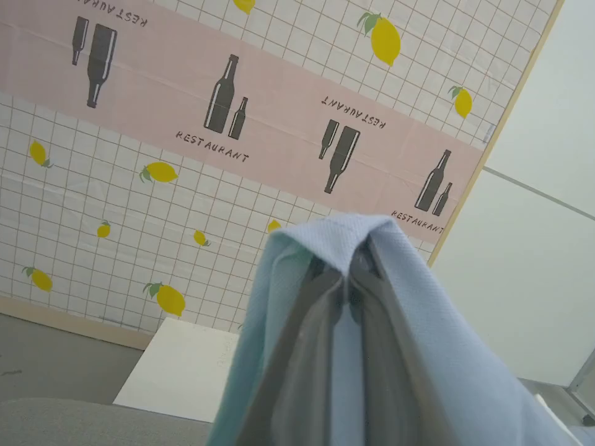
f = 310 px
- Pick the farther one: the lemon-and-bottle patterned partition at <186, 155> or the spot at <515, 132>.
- The spot at <515, 132>
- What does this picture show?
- A piece of light blue fabric is bunched up in the foreground, in front of a backdrop printed with yellow fruit, bottles and lettering.
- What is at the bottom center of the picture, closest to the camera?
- Light blue fabric
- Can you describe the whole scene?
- Light blue cloth hangs in folds in the foreground, with dark shadowed areas between the folds. Behind it is a tilted backdrop with a grid pattern, yellow lemons and a pink band of dark bottles, and a plain pale wall is on the right. A grey surface and a flat white piece are visible toward the lower left.
